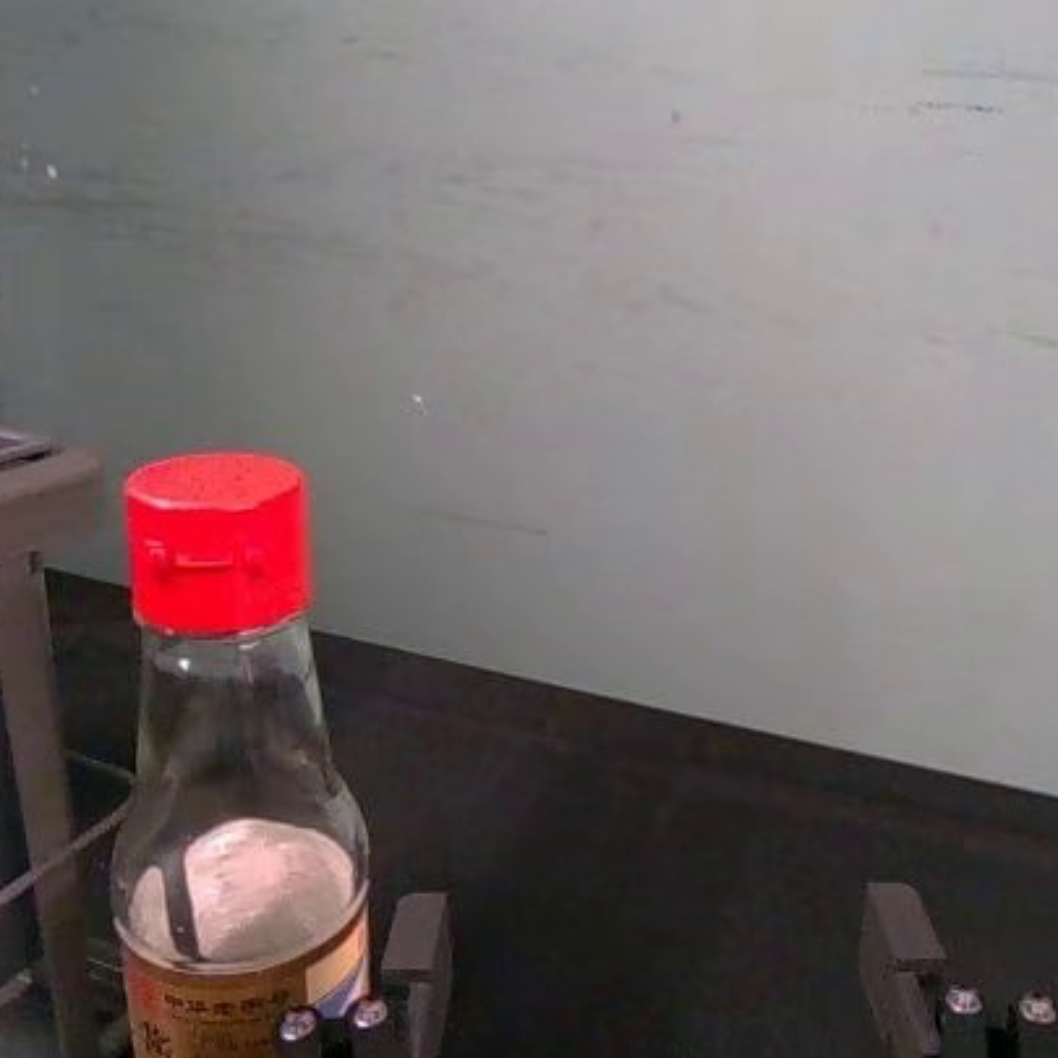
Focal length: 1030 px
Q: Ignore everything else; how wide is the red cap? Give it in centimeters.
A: 2.8
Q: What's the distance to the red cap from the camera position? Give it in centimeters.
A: 16.1
